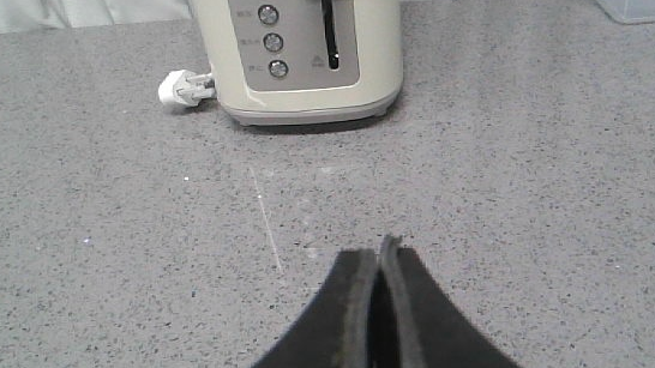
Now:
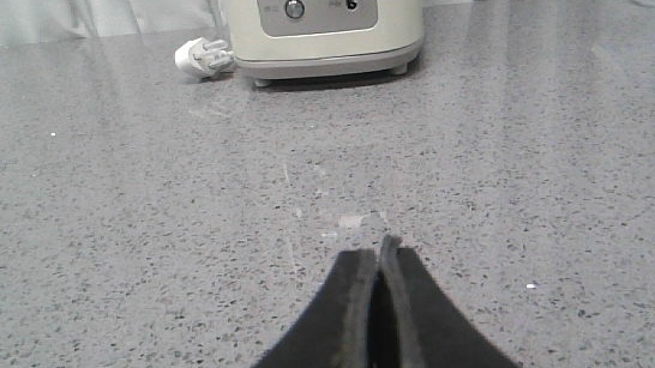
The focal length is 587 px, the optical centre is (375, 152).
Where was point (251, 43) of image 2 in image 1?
[235, 95]
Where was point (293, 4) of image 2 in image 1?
[277, 65]
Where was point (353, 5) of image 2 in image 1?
[335, 66]
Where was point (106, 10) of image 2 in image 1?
[77, 1]
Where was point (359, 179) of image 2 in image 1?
hidden
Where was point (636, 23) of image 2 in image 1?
[606, 50]
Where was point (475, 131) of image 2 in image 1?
[449, 207]
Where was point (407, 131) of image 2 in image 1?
[387, 203]
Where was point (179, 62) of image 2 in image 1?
[162, 98]
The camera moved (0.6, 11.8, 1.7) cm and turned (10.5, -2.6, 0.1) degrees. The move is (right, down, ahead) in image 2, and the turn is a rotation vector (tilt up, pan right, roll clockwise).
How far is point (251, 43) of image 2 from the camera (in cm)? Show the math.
In image 1: (235, 95)
Lens distortion: small
With the camera's turn undone = (235, 95) rotated by (-10.5, 2.6, -0.1) degrees = (263, 203)
Disparity in y = 203 − 43 = 160 px
Pixels from centre = 203 − 152 = 51 px
Depth = (focal length × move down − pixels from centre × move ahead) / disparity = (587 × 11.8 − 51 × 1.7) / 160 = (6926.6 − 86.7) / 160 = 6839.9 / 160 = 42.7 cm
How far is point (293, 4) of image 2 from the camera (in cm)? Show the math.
In image 1: (277, 65)
Lens distortion: small
With the camera's turn undone = (277, 65) rotated by (-10.5, 2.6, -0.1) degrees = (305, 174)
Disparity in y = 174 − 4 = 170 px
Pixels from centre = 174 − 152 = 22 px
Depth = (focal length × move down − pixels from centre × move ahead) / disparity = (587 × 11.8 − 22 × 1.7) / 170 = (6926.6 − 37.4) / 170 = 6889.2 / 170 = 40.5 cm
